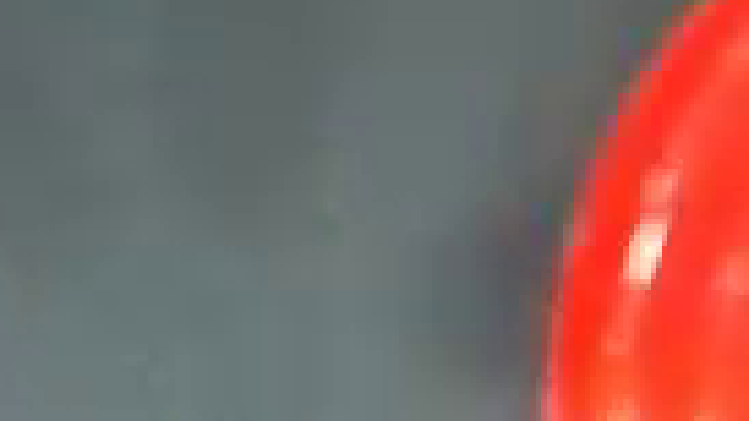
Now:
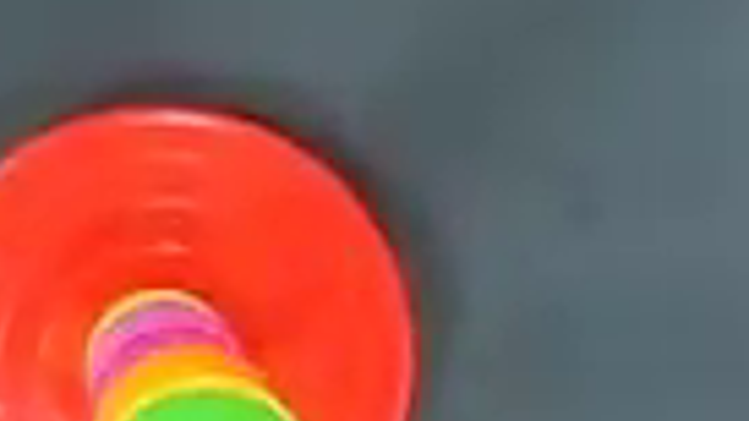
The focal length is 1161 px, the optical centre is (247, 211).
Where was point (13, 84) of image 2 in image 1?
out of view
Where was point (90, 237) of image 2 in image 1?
out of view
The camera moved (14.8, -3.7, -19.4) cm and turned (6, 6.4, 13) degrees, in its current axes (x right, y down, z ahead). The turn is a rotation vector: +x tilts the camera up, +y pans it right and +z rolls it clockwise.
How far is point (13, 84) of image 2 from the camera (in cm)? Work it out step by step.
Same point in image 1: out of view, so can't triangulate
Estimated depth ≈ 39.5 cm
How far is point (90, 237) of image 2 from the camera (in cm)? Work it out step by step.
Same point in image 1: out of view, so can't triangulate
Estimated depth ≈ 37.5 cm
